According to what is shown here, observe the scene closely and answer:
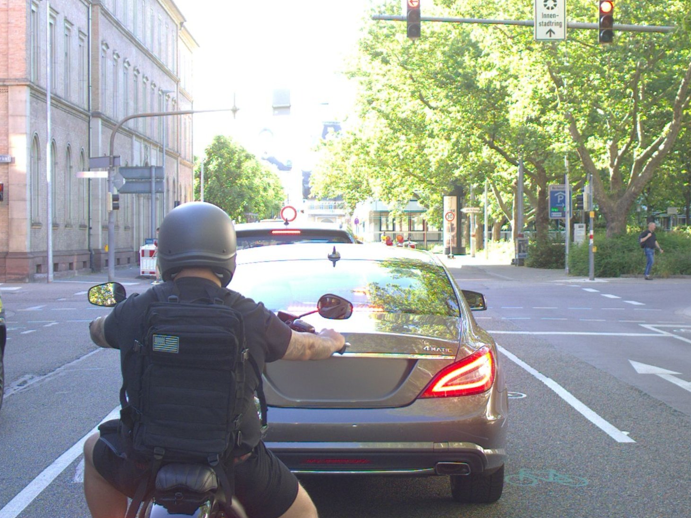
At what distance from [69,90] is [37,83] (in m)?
5.59

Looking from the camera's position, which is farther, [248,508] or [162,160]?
[162,160]

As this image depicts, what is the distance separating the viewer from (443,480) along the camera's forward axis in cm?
804

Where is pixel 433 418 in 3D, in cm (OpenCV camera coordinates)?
(43, 77, 790)

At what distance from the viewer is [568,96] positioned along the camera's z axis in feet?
187

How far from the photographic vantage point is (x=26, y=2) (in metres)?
48.2

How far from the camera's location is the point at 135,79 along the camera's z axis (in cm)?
6713

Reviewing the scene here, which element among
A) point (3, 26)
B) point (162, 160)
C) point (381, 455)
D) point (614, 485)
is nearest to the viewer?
point (381, 455)

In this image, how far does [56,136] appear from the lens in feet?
168

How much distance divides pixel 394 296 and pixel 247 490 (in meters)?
3.91

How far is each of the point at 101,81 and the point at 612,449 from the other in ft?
165

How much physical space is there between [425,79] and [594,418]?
6440 cm

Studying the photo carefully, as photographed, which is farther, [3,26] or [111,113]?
[111,113]

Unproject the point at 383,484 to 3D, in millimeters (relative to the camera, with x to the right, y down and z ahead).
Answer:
(192, 1112, 8034)

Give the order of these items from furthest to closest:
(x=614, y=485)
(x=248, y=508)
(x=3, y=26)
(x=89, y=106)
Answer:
(x=89, y=106), (x=3, y=26), (x=614, y=485), (x=248, y=508)

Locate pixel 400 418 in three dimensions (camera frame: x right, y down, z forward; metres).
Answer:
(0.27, 0.77, 7.92)

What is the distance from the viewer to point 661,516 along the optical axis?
8.87 metres

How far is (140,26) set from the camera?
6788cm

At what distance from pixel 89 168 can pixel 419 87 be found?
22.9 m

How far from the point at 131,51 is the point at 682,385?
51.3 m

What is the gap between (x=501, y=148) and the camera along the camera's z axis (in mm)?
76501

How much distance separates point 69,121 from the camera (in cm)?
5338

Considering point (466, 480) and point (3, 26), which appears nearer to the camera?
point (466, 480)
